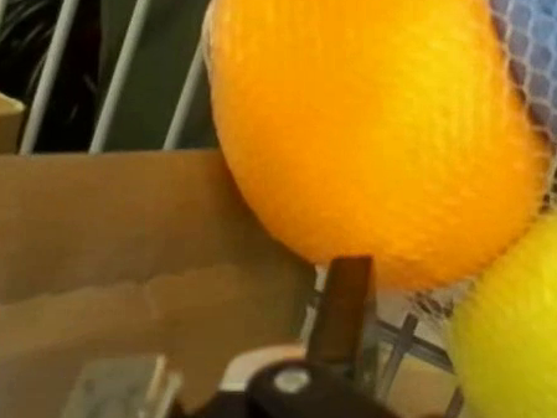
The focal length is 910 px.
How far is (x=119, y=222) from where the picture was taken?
191 mm

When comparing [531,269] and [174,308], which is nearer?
[531,269]

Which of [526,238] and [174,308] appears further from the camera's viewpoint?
[174,308]

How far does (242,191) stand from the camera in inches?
7.98

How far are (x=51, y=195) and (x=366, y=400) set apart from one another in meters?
0.087

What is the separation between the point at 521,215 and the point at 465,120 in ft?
0.083

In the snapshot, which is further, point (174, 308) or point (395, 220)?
point (174, 308)

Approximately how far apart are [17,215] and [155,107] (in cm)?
10.4

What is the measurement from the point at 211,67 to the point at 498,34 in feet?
0.201

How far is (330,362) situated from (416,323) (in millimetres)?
122

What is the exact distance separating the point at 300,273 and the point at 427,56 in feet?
0.297

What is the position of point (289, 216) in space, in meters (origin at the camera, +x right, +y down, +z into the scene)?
(0.003, 0.002, 0.193)

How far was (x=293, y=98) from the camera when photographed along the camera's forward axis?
180 mm

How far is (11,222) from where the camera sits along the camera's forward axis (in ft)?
0.565

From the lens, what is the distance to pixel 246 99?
0.187 m

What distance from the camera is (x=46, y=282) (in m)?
0.182

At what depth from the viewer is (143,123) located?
27.4 centimetres

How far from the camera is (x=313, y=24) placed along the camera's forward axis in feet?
0.580

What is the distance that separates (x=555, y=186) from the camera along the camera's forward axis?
0.587 feet

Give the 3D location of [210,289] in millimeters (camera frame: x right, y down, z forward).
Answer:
(-15, 19, 217)

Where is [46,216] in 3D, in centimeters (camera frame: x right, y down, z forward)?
(-4.1, 0.1, 17.7)
